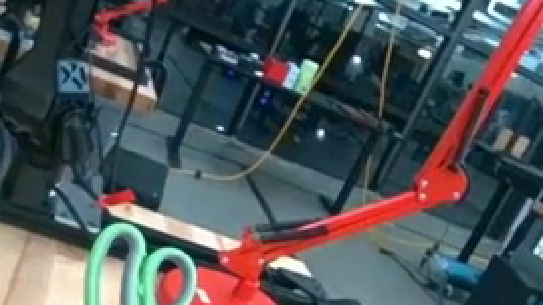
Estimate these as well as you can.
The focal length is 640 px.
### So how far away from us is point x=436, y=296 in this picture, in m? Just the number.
4.11

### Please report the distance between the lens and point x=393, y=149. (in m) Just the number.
4.66

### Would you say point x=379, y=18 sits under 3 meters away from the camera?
Nope.

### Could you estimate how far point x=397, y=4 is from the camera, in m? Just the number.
4.44

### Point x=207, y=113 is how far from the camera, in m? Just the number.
4.58

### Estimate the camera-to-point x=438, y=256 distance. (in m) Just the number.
4.54

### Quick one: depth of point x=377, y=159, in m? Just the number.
4.68

